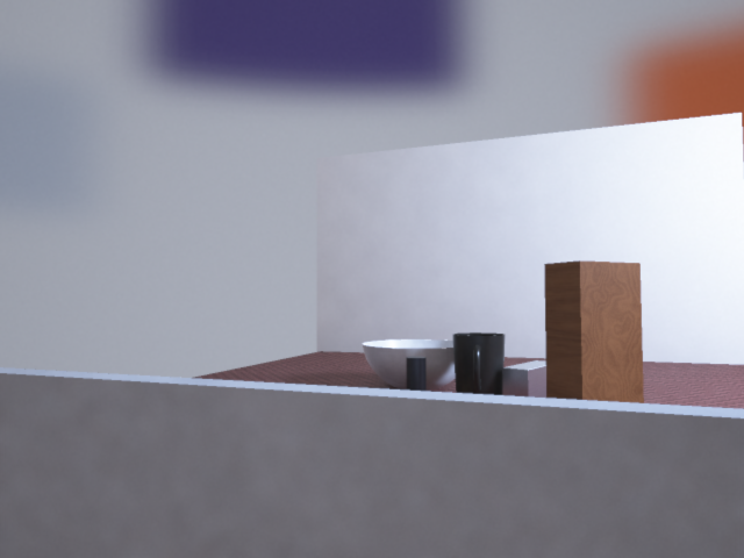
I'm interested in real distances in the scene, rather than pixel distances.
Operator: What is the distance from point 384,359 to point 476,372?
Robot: ~181 mm
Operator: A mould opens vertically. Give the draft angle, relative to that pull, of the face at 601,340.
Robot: ~0 degrees
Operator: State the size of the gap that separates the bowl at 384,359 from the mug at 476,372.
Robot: ~20 mm
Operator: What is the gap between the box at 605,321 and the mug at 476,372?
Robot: ~182 mm
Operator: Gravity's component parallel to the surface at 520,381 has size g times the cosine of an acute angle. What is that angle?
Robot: ~0 degrees
